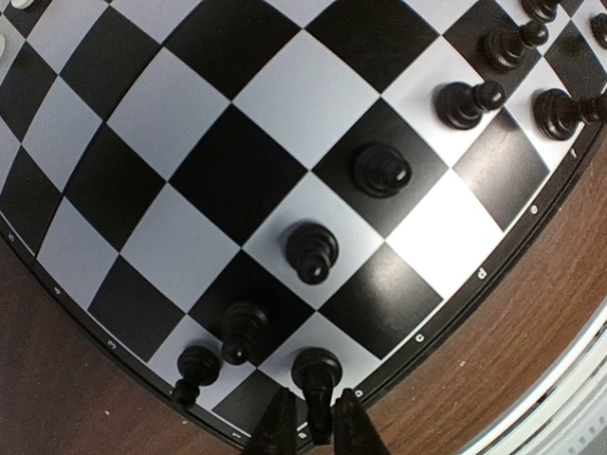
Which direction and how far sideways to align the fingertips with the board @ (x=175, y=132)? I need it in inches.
1.7 inches to the left.
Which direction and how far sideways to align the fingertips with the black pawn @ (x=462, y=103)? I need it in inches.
1.6 inches to the right.
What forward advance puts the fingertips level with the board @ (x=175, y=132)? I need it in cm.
3.1 centimetres.
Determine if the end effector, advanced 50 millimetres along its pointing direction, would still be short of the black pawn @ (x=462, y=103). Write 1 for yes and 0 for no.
0
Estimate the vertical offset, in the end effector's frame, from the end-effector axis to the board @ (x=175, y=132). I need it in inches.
3.1 inches up.
